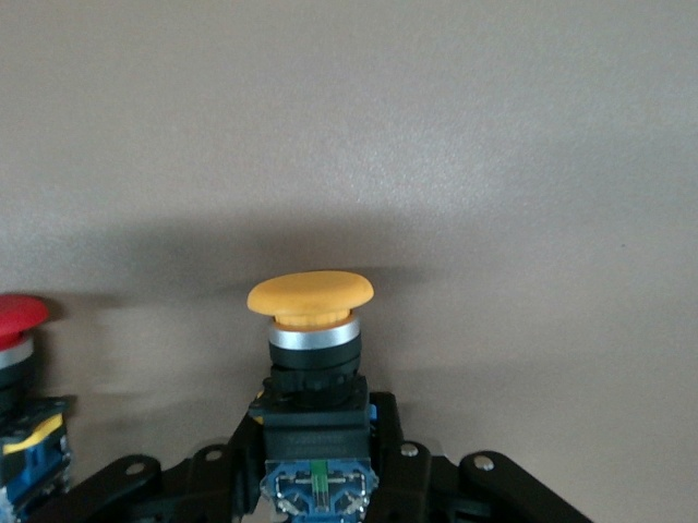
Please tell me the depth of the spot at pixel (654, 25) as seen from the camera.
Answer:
Along the camera's viewing axis, the spot at pixel (654, 25) is 5.7 inches out.
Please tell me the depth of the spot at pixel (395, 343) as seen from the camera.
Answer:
Along the camera's viewing axis, the spot at pixel (395, 343) is 6.2 inches out.
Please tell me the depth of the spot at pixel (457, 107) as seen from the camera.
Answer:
Along the camera's viewing axis, the spot at pixel (457, 107) is 5.8 inches out.
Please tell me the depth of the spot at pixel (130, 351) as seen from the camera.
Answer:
Along the camera's viewing axis, the spot at pixel (130, 351) is 6.1 inches out.
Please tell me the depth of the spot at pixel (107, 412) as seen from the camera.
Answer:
Along the camera's viewing axis, the spot at pixel (107, 412) is 6.2 inches out.
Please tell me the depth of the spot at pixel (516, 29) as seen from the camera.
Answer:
Along the camera's viewing axis, the spot at pixel (516, 29) is 5.7 inches out.
